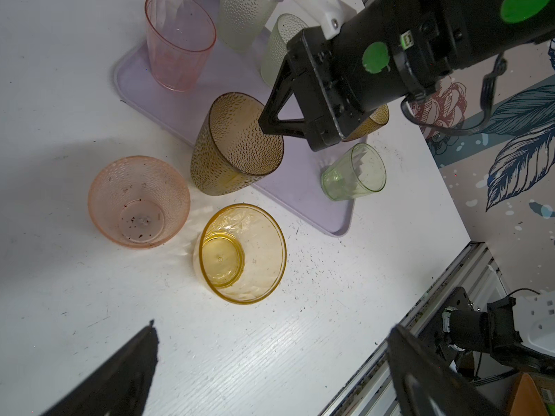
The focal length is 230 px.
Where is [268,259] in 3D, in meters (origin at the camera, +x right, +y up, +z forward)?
(-0.010, -0.051, 0.252)

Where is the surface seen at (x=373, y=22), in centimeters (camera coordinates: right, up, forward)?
(5.5, 10.0, 13.3)

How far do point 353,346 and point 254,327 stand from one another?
0.545 ft

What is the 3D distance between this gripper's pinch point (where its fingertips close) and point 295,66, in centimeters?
14.3

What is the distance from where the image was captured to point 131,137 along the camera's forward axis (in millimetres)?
269

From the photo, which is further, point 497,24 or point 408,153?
point 408,153

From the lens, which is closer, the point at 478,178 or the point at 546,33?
the point at 546,33

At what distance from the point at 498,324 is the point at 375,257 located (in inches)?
8.08

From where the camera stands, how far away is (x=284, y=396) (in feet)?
0.941

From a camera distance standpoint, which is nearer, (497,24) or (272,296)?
(497,24)

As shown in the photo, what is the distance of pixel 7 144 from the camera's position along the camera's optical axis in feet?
0.698

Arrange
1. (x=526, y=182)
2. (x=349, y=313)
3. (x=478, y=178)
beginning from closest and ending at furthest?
(x=349, y=313) → (x=526, y=182) → (x=478, y=178)

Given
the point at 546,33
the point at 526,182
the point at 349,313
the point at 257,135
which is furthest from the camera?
the point at 526,182

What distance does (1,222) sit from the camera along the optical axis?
19.9cm

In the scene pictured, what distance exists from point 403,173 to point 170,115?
19.43 inches

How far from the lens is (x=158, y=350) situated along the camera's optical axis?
235 millimetres

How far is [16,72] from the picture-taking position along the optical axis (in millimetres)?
229

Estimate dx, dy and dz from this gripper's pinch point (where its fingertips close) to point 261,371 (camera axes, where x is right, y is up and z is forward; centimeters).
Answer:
(-1.6, -13.1, 18.5)

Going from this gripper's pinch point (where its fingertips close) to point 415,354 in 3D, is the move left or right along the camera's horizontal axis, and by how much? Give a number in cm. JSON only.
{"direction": "right", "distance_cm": 4.9}

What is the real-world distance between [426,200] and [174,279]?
0.561 meters

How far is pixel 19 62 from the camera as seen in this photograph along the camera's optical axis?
23.2 centimetres

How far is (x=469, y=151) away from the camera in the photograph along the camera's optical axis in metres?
0.617

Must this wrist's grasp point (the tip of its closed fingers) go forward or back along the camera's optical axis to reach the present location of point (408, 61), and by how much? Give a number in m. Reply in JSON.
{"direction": "forward", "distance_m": 0.035}

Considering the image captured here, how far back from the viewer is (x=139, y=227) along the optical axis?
0.248 m

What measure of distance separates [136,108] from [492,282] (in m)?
0.841

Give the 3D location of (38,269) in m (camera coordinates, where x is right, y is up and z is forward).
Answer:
(-0.213, -0.051, 0.204)

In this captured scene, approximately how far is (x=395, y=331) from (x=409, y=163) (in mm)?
561
